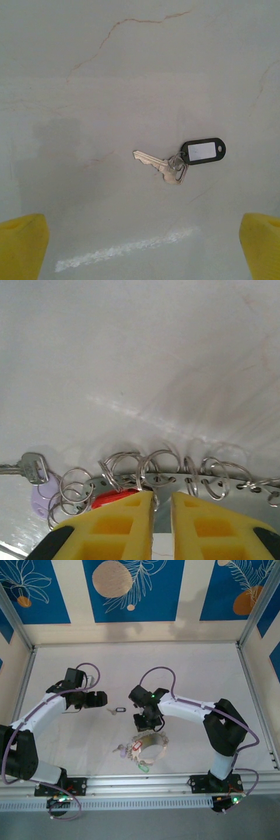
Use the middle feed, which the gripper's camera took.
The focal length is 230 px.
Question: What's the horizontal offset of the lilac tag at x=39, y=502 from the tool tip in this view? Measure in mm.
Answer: 97 to the left

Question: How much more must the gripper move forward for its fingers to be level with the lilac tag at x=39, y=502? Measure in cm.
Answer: 6.2

